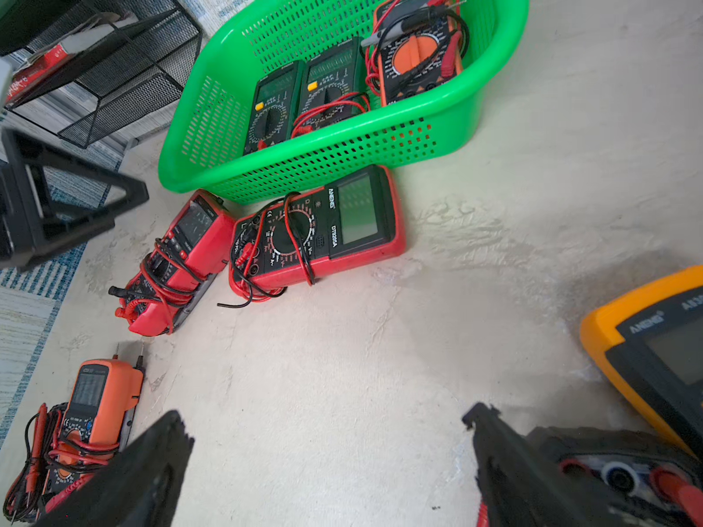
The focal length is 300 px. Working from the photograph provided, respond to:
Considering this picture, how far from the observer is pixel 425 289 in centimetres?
26.0

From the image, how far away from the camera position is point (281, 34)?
0.40 m

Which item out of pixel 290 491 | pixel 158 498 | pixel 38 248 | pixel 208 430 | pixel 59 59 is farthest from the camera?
pixel 59 59

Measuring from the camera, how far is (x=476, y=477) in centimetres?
20.2

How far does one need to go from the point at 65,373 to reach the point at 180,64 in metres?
0.53

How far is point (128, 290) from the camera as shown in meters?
0.34

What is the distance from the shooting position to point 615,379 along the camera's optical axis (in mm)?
175

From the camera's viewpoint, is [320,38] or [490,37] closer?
[490,37]

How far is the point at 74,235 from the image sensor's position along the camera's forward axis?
7.20 inches

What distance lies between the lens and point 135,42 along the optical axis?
18.68 inches

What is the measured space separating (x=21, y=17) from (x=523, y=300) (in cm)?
65.6

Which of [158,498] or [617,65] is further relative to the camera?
[617,65]

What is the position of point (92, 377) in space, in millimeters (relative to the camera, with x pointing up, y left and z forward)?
(-129, 315, 335)

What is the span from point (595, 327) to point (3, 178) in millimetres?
350

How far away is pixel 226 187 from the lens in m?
0.34

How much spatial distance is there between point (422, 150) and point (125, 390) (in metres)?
0.42

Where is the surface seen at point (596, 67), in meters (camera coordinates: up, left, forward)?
(0.155, -0.206, 0.268)

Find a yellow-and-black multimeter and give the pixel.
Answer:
[683, 360]
